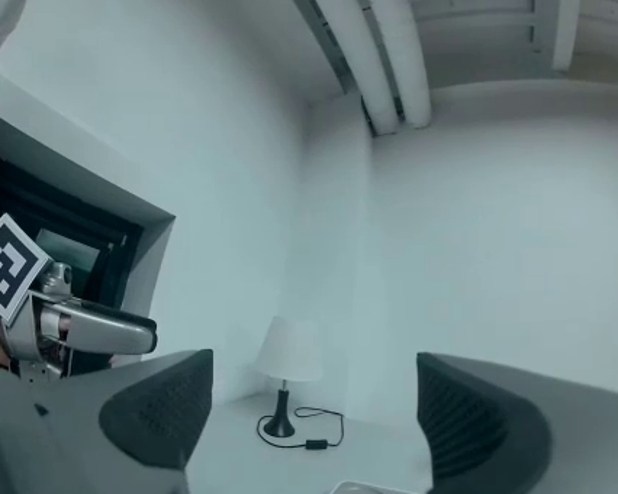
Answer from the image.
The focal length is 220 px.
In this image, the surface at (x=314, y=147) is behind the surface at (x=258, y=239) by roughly 368 millimeters.
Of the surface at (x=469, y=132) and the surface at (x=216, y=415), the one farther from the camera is the surface at (x=469, y=132).
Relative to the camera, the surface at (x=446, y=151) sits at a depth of 1103 millimeters.
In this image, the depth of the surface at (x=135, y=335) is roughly 148 millimeters.
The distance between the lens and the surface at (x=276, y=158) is 1109 millimeters.
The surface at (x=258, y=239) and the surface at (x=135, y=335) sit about 819 millimeters from each other.
